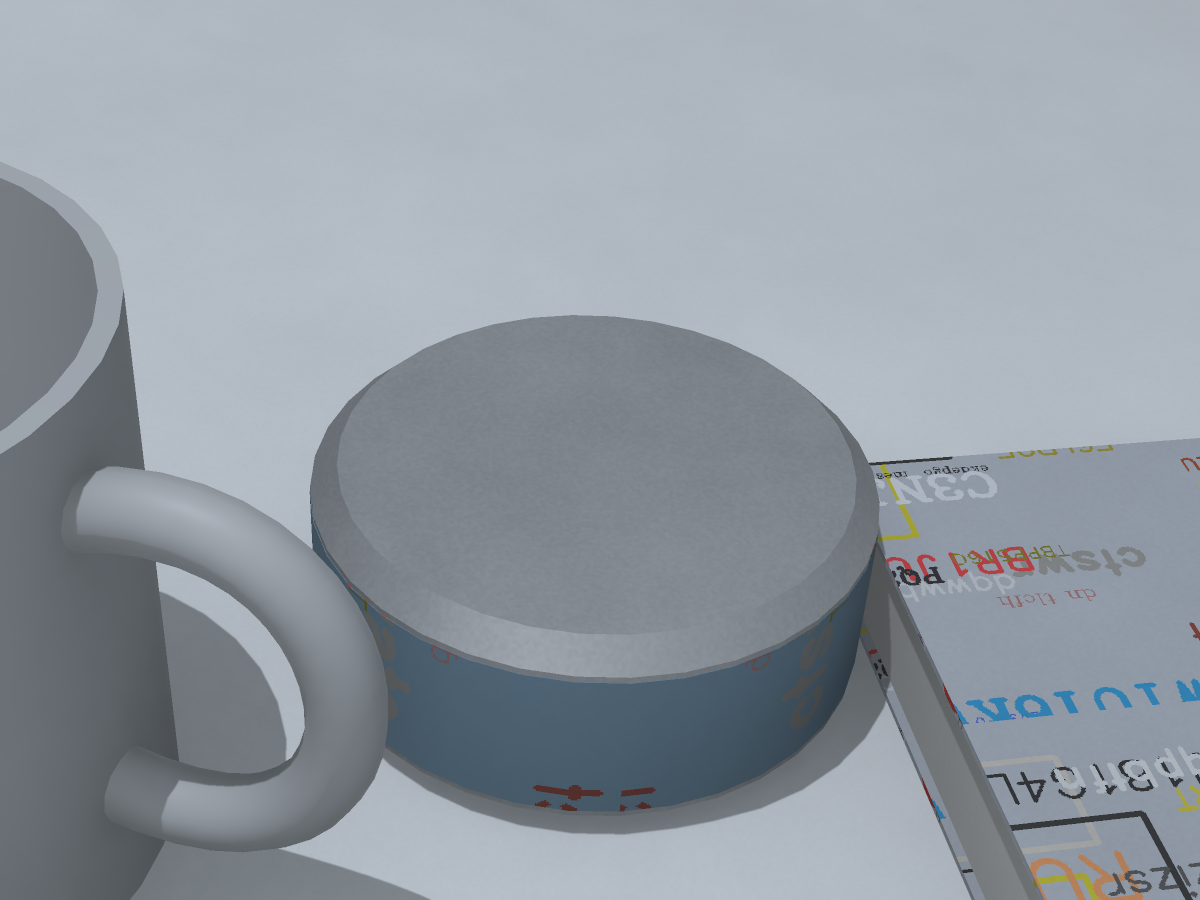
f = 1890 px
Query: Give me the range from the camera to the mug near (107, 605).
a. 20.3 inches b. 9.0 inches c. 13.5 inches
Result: b
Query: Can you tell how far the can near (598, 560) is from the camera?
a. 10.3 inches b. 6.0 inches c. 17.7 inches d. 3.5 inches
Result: a
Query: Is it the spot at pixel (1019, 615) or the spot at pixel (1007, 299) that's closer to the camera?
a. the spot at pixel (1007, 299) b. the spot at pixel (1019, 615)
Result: b
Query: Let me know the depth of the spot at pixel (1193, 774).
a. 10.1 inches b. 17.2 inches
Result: a
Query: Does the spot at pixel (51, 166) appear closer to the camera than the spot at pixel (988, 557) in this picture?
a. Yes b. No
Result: b
